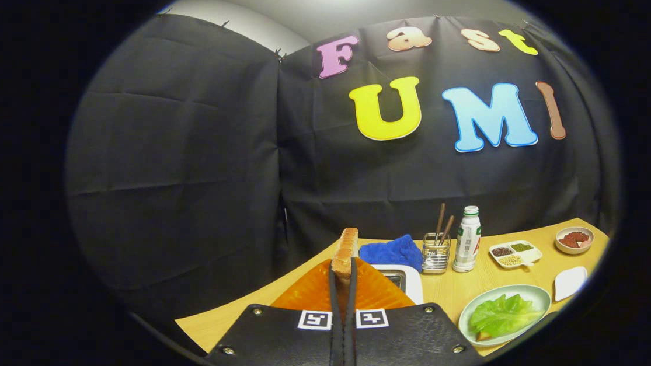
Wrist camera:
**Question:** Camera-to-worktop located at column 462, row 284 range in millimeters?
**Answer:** 301

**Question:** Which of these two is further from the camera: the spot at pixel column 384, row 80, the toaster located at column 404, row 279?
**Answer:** spot at pixel column 384, row 80

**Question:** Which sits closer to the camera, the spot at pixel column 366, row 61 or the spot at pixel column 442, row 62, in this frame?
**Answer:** spot at pixel column 442, row 62

